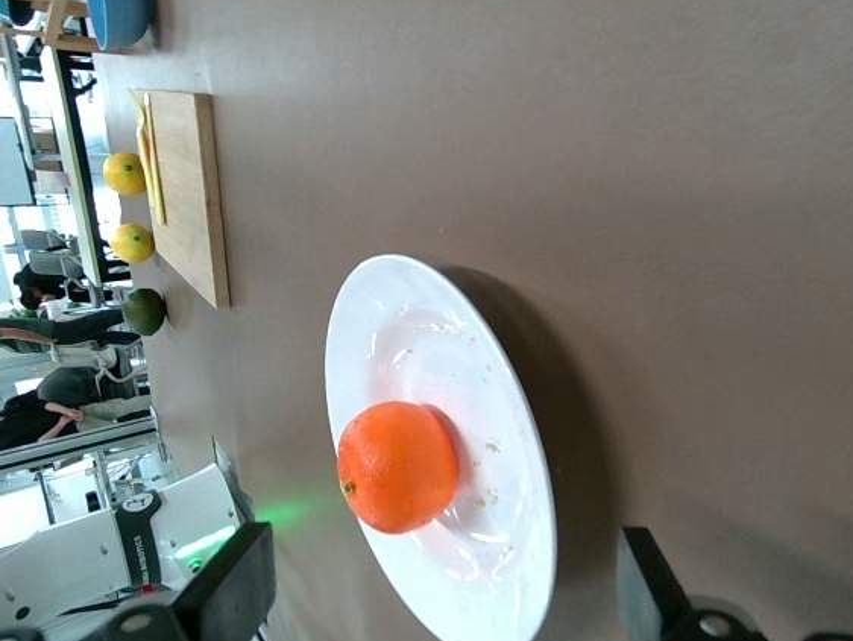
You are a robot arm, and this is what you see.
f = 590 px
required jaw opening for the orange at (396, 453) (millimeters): 66
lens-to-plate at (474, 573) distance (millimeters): 330
